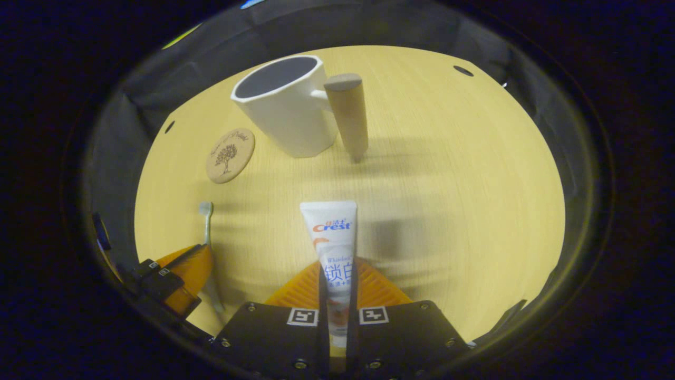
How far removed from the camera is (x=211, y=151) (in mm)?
184

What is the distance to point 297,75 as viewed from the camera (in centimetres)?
11.4

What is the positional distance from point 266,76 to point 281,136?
0.070 meters

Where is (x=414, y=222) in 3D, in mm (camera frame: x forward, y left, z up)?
(134, -66, -28)

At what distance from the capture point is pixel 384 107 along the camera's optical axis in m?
0.177

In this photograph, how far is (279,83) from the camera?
0.389 ft

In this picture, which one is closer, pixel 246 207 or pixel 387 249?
pixel 387 249

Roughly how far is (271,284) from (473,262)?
7.86 inches

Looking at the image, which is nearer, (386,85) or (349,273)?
(349,273)

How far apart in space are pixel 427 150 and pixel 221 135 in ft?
0.900

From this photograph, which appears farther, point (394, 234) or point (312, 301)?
point (394, 234)

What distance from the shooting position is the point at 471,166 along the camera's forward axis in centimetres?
14.2

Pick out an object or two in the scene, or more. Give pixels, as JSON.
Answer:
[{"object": "toothpaste", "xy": [332, 248]}]

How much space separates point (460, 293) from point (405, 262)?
0.083m

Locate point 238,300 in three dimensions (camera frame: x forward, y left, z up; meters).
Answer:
(0.130, 0.111, -0.134)

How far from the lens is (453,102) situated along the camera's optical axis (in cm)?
17.4

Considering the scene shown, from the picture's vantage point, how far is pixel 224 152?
7.01 inches

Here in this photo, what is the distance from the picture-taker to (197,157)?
196 mm
